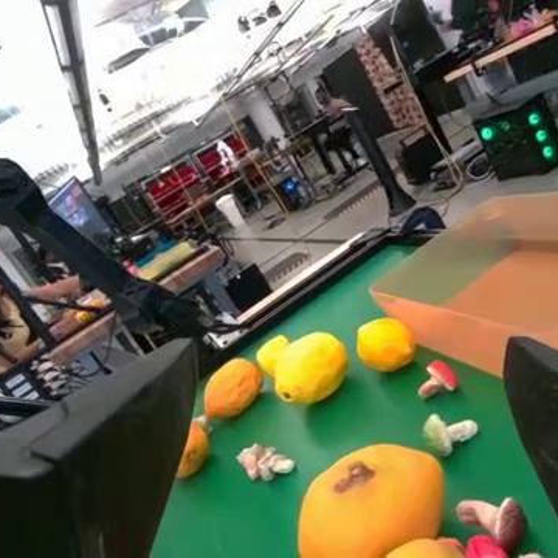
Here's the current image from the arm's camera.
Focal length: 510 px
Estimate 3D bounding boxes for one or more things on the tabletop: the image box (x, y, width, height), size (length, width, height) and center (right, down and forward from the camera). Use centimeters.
brown toy mushroom: [456, 498, 73, 54], [3.2, 2.1, 2.2], [11.9, 13.4, 27.0] cm

